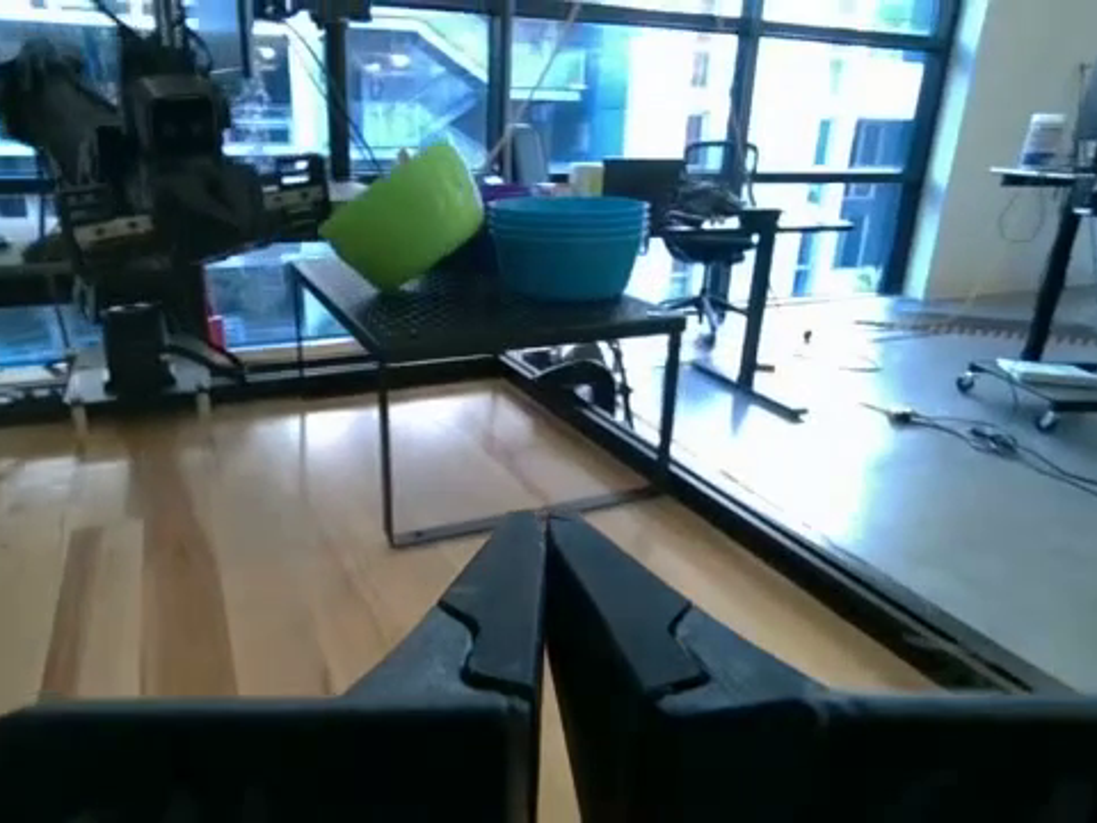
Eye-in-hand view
### How far is it from the blue bowl at (558, 270) over to the green bowl at (414, 216)? Round it.
11 cm.

### I'd like to know the width of the green bowl at (414, 216). Round it.
7 cm.

### What's the overall length of the green bowl at (414, 216)? Round it.
12 cm.

